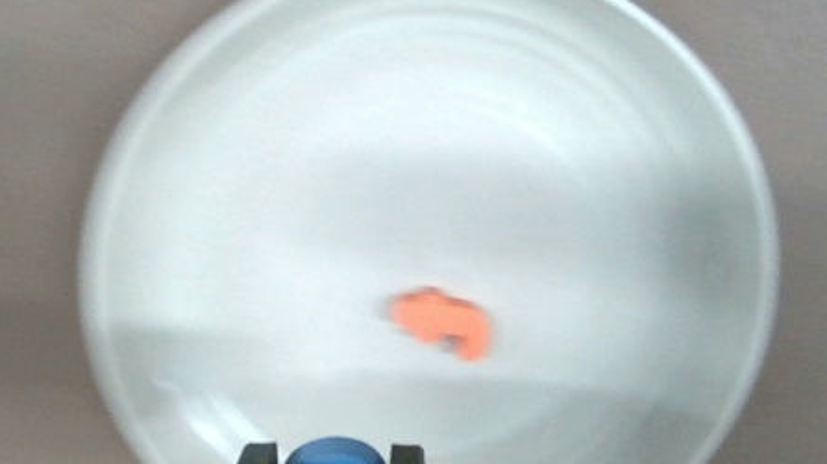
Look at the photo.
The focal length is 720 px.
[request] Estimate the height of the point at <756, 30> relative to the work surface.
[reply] Measured up from the work surface, the point at <756, 30> is at 0.0 inches.
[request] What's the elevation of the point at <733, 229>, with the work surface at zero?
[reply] Measured up from the work surface, the point at <733, 229> is at 0.8 inches.
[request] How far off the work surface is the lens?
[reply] The lens's height over the work surface is 8.6 inches.
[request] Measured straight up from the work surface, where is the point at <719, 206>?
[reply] The point at <719, 206> is 0.7 inches above the work surface.
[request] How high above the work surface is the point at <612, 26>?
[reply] Relative to the work surface, the height of the point at <612, 26> is 0.7 inches.
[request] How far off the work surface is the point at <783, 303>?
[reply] Measured up from the work surface, the point at <783, 303> is at 0.0 inches.
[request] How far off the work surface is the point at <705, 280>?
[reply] The point at <705, 280> is 0.6 inches above the work surface.
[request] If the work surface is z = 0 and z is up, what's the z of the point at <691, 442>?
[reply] Relative to the work surface, the height of the point at <691, 442> is 0.9 inches.
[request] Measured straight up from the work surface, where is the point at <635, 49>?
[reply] Measured up from the work surface, the point at <635, 49> is at 0.7 inches.
